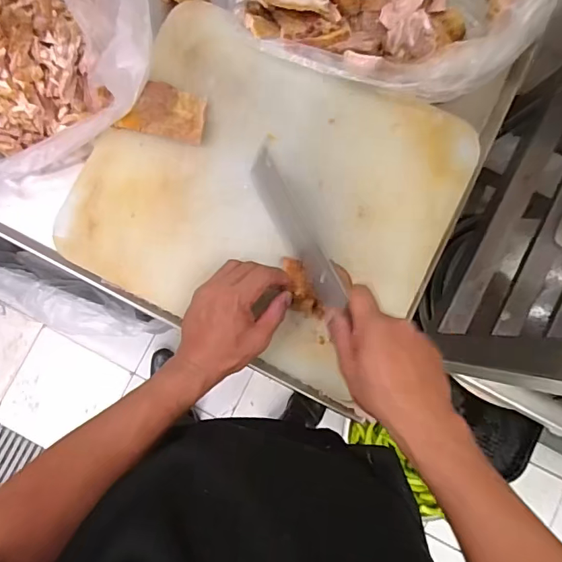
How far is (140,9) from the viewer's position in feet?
1.435

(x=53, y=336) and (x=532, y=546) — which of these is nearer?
(x=532, y=546)

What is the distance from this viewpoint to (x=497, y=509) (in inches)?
14.37

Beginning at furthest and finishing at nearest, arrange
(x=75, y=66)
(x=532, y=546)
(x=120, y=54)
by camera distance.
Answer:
(x=75, y=66) → (x=120, y=54) → (x=532, y=546)

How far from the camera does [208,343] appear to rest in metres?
0.451

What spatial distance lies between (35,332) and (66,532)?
108.4cm

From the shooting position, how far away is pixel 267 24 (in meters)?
0.539

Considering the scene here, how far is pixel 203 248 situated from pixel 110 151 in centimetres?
15.2

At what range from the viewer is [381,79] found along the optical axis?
1.739 feet

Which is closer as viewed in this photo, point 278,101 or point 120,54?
point 120,54

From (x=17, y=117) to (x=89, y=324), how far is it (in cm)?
63.1

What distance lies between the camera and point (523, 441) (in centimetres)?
105.3

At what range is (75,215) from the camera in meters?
0.494

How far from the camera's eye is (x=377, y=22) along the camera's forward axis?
22.76 inches

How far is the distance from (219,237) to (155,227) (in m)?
0.074

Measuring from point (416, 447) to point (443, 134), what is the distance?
0.355m

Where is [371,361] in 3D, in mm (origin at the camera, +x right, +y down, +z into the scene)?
(73, 66, 412)

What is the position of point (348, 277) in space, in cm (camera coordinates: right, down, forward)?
(6.9, -0.5, 52.9)

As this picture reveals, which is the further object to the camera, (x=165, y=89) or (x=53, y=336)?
(x=53, y=336)

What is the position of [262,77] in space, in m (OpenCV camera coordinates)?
(-0.023, -0.234, 0.537)

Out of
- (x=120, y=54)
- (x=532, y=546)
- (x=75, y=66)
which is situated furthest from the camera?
(x=75, y=66)

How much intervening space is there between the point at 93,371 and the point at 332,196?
108.9cm

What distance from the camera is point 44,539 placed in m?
0.319
